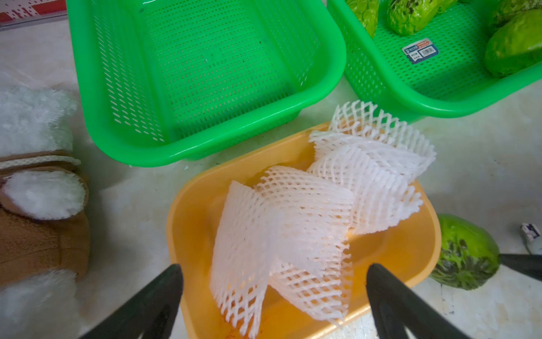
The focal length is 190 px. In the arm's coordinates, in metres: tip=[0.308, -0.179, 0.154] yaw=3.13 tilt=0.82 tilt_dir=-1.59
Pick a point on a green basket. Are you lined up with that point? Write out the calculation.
Green basket: pixel (196, 73)
Spot straight below the gripper: (273, 261)
Offset right in the picture ≈ -0.121 m
Offset up in the picture ≈ 0.252 m
Picture right, in the arm's axes = (cos(yaw), sin(yaw)) = (cos(3.13), sin(3.13)) = (-1.000, 0.012)
Picture up, in the arm's axes = (-sin(yaw), cos(yaw)) = (-0.012, -1.000)
Move = offset right · picture right + offset up · picture up = -0.121 · (-1.000, 0.012) + 0.252 · (-0.012, -1.000) = (0.118, -0.253) m
Target = tip + move = (0.308, -0.179) + (0.118, -0.253) = (0.426, -0.432) m
Distance to move = √(0.118² + (-0.253)²) = 0.279 m
Lined up (within 0.02 m)? 0.279 ≥ 0.02, so no
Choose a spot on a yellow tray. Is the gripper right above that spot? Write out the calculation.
Yellow tray: pixel (405, 247)
Spot straight below the gripper: (273, 261)
Offset right in the picture ≈ 0.136 m
Offset up in the picture ≈ 0.009 m
Picture right, in the arm's axes = (cos(yaw), sin(yaw)) = (cos(3.13), sin(3.13)) = (-1.000, 0.012)
Picture up, in the arm's axes = (-sin(yaw), cos(yaw)) = (-0.012, -1.000)
Move = offset right · picture right + offset up · picture up = 0.136 · (-1.000, 0.012) + 0.009 · (-0.012, -1.000) = (-0.136, -0.007) m
Target = tip + move = (0.308, -0.179) + (-0.136, -0.007) = (0.172, -0.186) m
Distance to move = √((-0.136)² + (-0.007)²) = 0.136 m
Lined up (within 0.02 m)? 0.136 ≥ 0.02, so no
